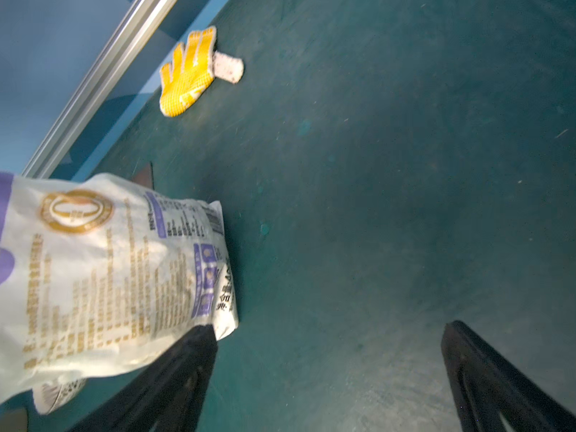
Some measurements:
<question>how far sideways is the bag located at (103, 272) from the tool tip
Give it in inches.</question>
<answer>6.5 to the left</answer>
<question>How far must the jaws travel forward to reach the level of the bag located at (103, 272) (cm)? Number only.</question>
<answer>8.0</answer>
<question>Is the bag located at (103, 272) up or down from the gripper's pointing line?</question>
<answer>down</answer>
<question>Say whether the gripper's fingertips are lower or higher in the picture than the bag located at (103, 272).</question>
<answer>lower</answer>
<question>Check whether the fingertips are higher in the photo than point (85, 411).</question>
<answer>yes</answer>
